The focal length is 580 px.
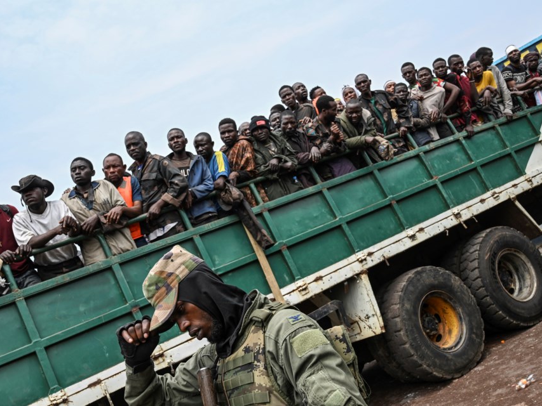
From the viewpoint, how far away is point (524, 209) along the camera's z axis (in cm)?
680

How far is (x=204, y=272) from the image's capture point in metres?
2.16

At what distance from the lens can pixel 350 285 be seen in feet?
16.4

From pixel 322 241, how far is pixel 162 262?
2.88 meters

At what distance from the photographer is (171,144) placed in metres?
5.39

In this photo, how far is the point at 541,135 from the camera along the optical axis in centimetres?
687

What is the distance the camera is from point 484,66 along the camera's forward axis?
26.9 feet

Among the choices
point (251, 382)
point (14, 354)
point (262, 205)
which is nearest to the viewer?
point (251, 382)

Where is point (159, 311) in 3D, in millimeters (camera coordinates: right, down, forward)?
(-409, 401, 2122)

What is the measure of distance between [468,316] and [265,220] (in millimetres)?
2078

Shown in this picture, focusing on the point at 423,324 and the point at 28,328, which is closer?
the point at 28,328

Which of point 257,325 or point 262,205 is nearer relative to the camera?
point 257,325

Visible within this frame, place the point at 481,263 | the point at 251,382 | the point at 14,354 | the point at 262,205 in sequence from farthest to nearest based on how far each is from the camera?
the point at 481,263 > the point at 262,205 > the point at 14,354 > the point at 251,382

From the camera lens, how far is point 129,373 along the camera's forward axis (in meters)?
2.29

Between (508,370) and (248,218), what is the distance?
7.90 ft

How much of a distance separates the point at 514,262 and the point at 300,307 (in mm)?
2593

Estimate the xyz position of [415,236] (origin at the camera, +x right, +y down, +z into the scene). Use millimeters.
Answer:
(1352, 319, 5404)

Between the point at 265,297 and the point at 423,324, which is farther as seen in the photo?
the point at 423,324

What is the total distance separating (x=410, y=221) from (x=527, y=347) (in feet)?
4.89

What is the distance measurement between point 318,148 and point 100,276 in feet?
8.10

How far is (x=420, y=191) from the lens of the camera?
565cm

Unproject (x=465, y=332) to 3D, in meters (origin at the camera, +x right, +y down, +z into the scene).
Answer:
(1.72, 1.15, 5.09)

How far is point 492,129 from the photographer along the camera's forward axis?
6547 millimetres
